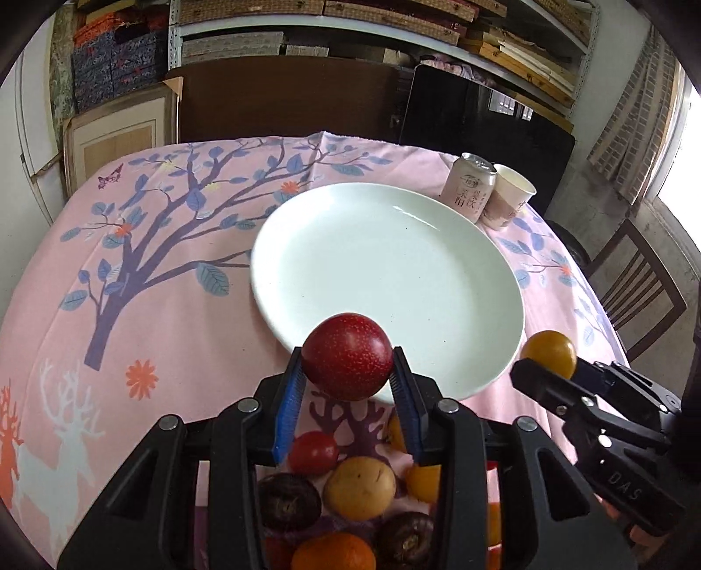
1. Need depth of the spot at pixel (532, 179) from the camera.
102.5 cm.
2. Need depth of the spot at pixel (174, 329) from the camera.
18.6 cm.
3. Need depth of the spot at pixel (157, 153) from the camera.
35.2 cm.
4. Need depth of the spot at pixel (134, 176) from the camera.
30.9 cm.
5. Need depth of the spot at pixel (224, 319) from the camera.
20.2 cm.
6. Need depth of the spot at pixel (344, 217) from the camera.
29.0 cm.
